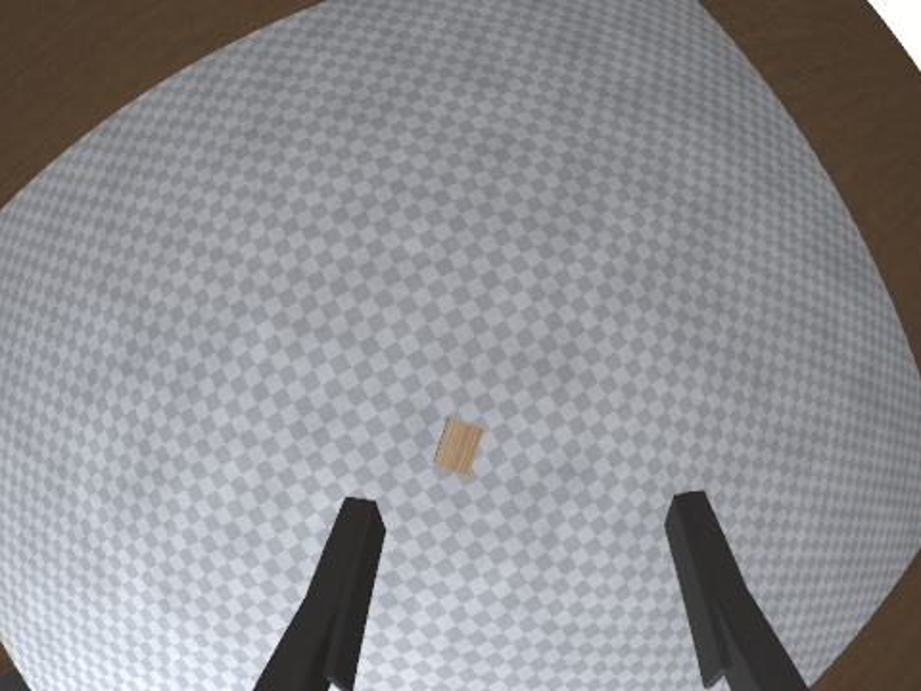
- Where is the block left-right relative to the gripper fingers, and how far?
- left 5.1 centimeters
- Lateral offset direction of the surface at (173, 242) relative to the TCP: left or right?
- left
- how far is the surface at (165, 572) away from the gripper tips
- approx. 43.6 centimeters
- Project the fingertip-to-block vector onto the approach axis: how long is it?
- approx. 21.0 centimeters
